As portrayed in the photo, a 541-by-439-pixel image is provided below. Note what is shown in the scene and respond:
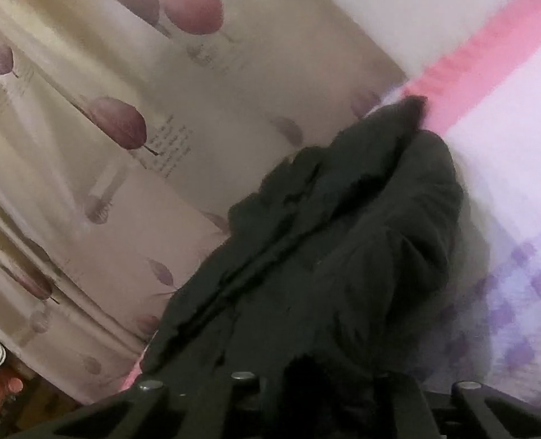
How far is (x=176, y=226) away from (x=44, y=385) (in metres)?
0.791

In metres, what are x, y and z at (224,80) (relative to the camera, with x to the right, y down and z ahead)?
(-0.084, -0.244, 0.708)

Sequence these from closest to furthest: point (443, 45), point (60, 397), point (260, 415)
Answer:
1. point (260, 415)
2. point (443, 45)
3. point (60, 397)

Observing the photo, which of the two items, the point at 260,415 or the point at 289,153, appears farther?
the point at 289,153

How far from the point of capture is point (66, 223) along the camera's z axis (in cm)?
93.2

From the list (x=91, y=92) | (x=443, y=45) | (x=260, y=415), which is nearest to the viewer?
(x=260, y=415)

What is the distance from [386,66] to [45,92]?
71.4 centimetres

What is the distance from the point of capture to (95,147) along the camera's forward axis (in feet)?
2.748

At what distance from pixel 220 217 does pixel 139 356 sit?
47.6 centimetres

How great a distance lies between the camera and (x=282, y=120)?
723 mm

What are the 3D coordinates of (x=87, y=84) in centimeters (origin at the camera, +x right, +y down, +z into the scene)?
(-37.8, -28.3, 77.6)

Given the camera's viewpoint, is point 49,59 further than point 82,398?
No

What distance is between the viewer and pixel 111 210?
2.969 feet

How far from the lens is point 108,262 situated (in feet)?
3.149

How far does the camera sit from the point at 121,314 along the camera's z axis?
3.295ft

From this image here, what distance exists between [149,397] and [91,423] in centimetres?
1.4

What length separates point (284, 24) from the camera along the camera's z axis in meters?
0.653

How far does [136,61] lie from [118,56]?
48mm

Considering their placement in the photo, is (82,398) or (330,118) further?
(82,398)

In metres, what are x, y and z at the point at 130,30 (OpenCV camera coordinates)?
(-0.270, -0.361, 0.708)

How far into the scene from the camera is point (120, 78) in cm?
76.2

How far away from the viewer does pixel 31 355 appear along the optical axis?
1147 millimetres

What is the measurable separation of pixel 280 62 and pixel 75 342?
1040 mm
